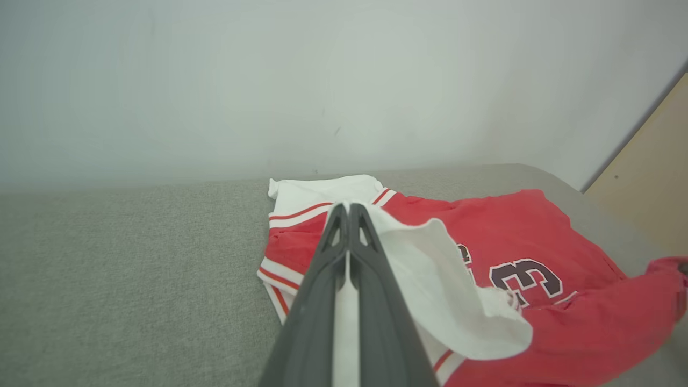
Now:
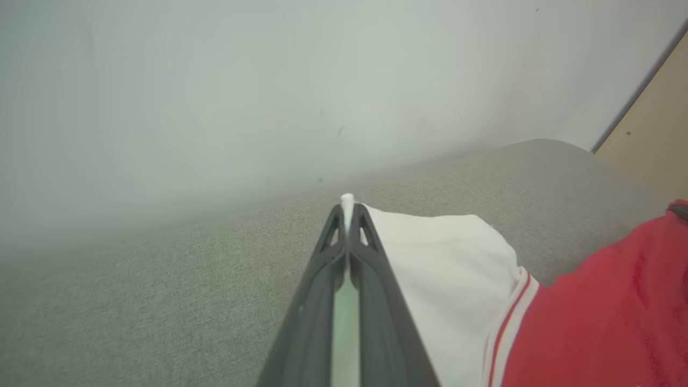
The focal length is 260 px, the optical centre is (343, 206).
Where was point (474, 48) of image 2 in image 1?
[463, 71]
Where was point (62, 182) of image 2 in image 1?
[112, 135]
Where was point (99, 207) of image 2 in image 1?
[137, 162]
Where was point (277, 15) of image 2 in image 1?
[301, 27]
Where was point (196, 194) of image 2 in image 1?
[216, 163]
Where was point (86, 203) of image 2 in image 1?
[127, 157]
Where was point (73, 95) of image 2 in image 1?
[137, 67]
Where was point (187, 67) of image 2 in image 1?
[226, 58]
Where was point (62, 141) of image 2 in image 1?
[120, 101]
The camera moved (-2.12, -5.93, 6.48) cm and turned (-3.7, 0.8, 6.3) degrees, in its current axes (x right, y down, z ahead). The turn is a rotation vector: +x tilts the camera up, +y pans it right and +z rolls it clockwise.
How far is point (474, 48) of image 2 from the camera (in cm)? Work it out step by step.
Same point in image 1: (463, 71)
Lens distortion: small
Corrected for the turn = (463, 71) rotated by (3.7, -0.8, -6.3) degrees = (446, 37)
Disparity in x = 446 − 474 = -28 px
Pixels from centre = 446 − 343 = 103 px
Depth = (focal length × move right − pixels from centre × move ahead) ÷ disparity = (260 × (-2.12) − 103 × 6.48) ÷ (-28) = (-551.2 − 667.44) ÷ (-28) = -1218.64 ÷ (-28) = 43.5 cm
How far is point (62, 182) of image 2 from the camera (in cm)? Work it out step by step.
Same point in image 1: (112, 135)
Lens distortion: too large to triangulate
Depth ≈ 28.0 cm
